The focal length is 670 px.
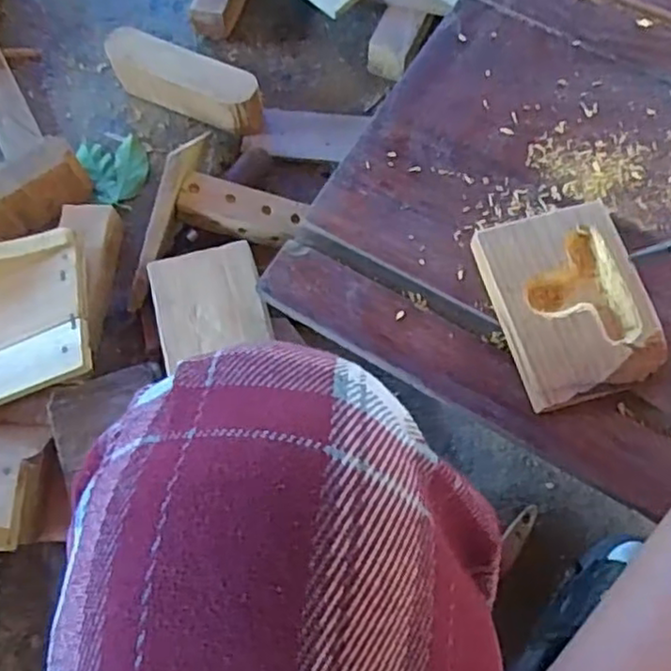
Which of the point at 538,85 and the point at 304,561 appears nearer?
the point at 304,561

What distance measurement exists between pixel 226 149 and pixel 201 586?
72.0 cm

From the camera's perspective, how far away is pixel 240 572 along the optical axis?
5.88 inches

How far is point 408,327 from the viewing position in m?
0.516

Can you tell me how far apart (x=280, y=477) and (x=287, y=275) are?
1.272 ft

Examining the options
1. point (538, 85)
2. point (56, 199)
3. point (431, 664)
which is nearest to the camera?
point (431, 664)

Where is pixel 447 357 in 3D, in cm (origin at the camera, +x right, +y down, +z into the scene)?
(8.5, 1.7, 50.8)

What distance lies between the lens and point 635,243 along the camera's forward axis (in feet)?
1.776

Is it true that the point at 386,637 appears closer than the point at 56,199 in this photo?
Yes

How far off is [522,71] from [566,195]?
0.435 ft

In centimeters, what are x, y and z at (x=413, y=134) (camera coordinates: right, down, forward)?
(6.7, -17.3, 57.7)

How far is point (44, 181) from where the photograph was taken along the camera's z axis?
0.734 meters

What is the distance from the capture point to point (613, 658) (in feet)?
0.881

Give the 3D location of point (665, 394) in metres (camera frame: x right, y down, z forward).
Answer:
(0.245, 0.044, 0.499)

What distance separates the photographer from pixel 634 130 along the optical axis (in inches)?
22.81

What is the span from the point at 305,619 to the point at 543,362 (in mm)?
364

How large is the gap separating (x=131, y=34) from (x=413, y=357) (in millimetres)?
531

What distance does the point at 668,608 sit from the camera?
27.1cm

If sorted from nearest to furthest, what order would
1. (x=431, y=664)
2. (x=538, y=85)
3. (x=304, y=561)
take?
(x=304, y=561) → (x=431, y=664) → (x=538, y=85)

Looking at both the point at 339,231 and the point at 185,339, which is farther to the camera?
the point at 185,339

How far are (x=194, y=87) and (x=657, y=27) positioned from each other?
1.568 feet

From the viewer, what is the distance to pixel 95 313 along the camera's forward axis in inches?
27.36

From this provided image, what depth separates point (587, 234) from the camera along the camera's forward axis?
0.520 m
